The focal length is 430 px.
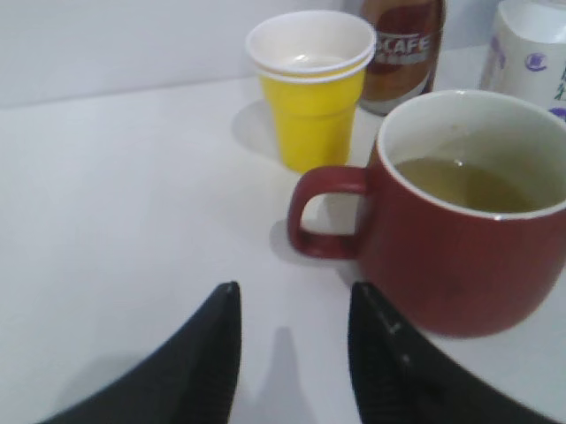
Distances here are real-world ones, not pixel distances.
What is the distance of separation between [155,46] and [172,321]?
22.9 centimetres

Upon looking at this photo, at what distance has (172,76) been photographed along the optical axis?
0.37m

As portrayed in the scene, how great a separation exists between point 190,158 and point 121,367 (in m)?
0.15

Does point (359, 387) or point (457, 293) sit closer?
point (359, 387)

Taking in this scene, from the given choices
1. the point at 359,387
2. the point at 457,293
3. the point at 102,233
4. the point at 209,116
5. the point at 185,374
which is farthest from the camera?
the point at 209,116

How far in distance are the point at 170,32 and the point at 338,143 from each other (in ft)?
0.56

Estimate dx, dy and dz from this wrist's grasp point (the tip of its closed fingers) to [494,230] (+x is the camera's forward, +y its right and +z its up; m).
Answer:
(0.026, 0.068, 0.020)

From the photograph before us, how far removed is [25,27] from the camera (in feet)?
1.06

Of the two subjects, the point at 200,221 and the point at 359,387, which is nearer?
the point at 359,387

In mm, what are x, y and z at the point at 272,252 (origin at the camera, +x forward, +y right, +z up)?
(241, -6, -30)

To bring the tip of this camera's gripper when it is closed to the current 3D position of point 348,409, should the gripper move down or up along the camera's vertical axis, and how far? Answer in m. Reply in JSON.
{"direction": "down", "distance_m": 0.056}

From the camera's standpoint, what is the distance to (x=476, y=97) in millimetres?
193

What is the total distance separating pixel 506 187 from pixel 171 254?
174mm

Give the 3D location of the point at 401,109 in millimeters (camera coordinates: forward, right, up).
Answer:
(192, 52, 38)

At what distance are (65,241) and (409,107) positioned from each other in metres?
0.21

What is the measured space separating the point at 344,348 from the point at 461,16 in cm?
30.9

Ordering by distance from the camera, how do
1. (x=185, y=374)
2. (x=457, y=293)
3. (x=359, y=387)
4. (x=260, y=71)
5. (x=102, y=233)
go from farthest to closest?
(x=102, y=233)
(x=260, y=71)
(x=457, y=293)
(x=359, y=387)
(x=185, y=374)

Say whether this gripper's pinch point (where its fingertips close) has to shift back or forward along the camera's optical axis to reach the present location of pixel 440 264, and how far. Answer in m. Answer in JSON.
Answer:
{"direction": "forward", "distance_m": 0.041}

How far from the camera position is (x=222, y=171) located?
11.47 inches

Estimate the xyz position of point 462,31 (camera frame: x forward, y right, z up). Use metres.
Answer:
(0.382, 0.156, 0.145)

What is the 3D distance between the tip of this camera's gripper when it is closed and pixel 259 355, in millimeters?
90

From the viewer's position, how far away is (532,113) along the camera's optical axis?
0.18m

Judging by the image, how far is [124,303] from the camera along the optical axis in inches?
8.84

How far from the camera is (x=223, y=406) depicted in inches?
3.85

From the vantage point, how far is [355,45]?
25.3 centimetres

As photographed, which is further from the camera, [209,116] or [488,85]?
[209,116]

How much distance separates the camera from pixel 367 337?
9.6 cm
